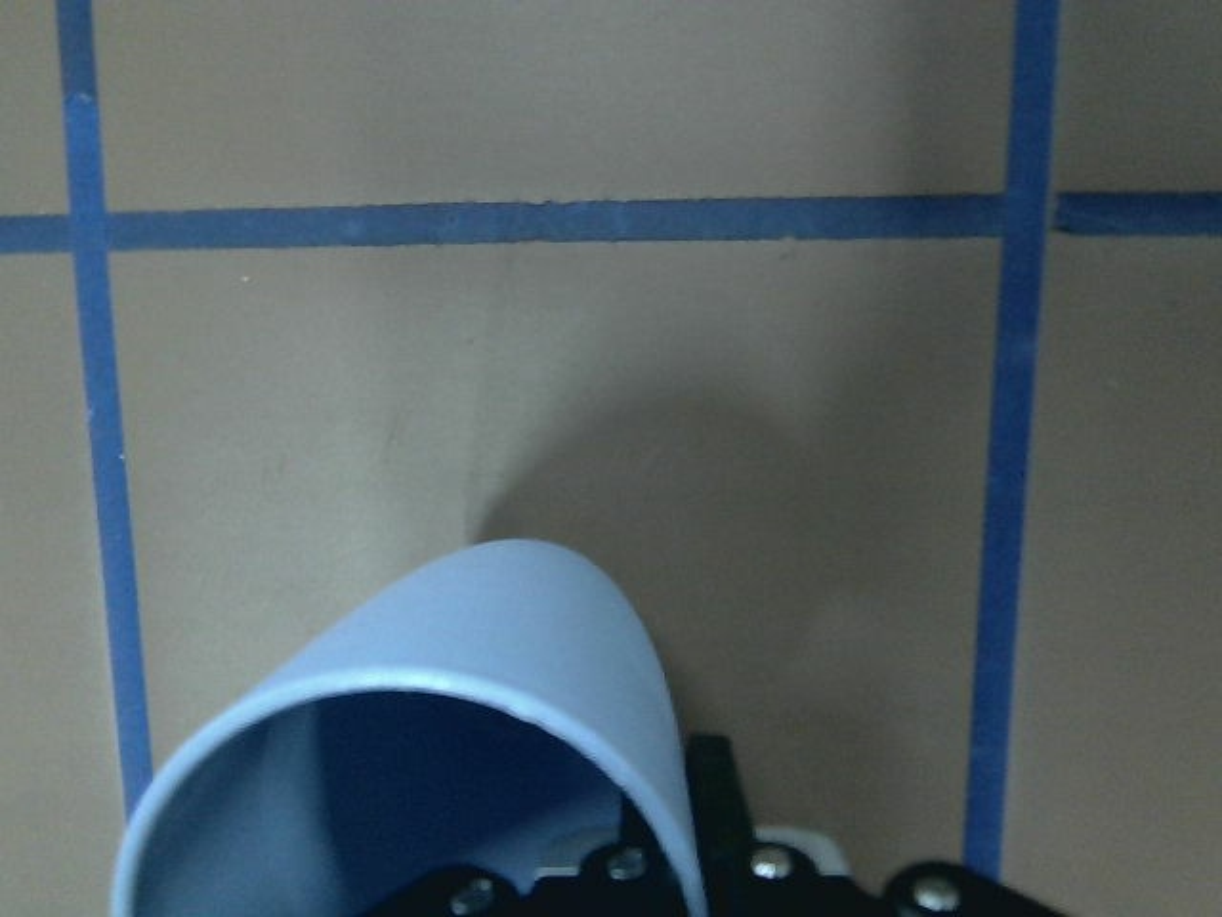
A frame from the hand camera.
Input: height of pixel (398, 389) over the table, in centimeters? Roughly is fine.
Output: 0 cm.
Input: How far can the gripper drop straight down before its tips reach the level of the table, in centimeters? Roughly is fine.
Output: 7 cm.
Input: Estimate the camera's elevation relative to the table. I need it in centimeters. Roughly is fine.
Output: 22 cm.
